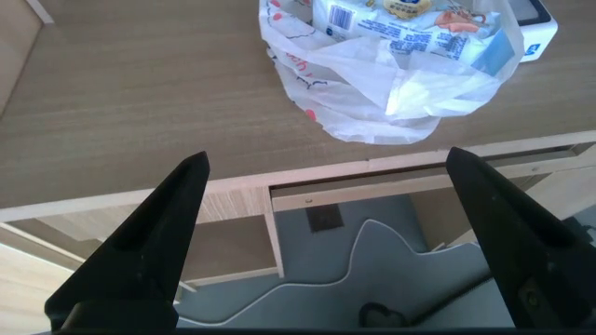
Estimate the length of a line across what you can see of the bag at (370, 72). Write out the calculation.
Real size ~ 26.5 cm
Opposite edges: (277, 72), (513, 72)
Apparent size = 513 - 277 = 236 px
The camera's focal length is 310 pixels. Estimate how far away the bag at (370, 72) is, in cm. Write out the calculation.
Distance from the camera = focal length * real size / apparent size = 310 * 26.5 / 236 = 34.8 cm
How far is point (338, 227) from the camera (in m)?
1.044
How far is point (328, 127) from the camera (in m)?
0.359
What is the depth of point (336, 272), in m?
0.970
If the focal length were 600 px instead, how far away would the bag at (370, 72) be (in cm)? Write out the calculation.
Distance from the camera = focal length * real size / apparent size = 600 * 26.5 / 236 = 67.4 cm
